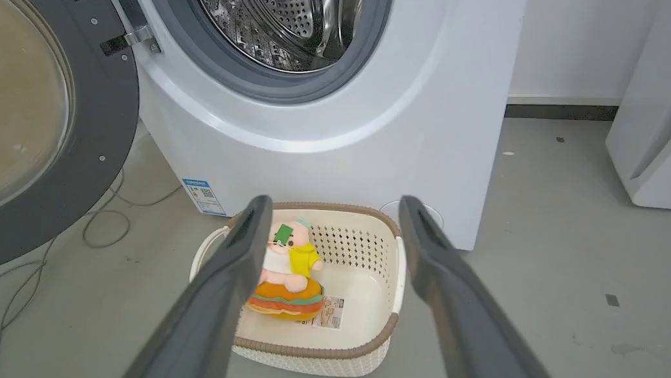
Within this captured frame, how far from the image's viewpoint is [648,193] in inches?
23.04

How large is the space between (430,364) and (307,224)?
0.285 metres

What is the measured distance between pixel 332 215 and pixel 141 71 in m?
0.393

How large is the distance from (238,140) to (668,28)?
2.447 ft

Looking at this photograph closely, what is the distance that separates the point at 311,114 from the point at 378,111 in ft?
0.345

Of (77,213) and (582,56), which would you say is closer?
(77,213)

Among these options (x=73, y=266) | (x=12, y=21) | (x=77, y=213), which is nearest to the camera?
(x=12, y=21)

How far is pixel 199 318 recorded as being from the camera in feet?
0.214

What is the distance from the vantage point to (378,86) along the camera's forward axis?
42.6 centimetres

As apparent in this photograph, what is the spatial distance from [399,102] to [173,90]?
373mm

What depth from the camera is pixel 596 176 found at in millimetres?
698

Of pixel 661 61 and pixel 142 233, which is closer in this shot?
pixel 661 61

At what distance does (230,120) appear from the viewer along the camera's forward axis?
541mm

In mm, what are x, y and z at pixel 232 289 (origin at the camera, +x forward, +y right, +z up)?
(75, -25, -24)

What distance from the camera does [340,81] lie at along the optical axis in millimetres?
438

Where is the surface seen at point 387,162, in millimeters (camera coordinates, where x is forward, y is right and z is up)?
(485, 79, 42)

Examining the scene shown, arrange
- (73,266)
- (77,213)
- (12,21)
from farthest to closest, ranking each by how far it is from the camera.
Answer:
1. (73,266)
2. (77,213)
3. (12,21)

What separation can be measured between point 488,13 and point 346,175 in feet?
0.965

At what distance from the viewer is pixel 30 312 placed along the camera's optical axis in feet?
2.147

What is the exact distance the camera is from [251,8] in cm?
75.0

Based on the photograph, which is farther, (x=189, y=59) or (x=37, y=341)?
(x=37, y=341)

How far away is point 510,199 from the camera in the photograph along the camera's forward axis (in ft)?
2.263

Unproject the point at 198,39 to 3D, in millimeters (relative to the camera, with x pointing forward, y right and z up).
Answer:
(471, -208, 227)
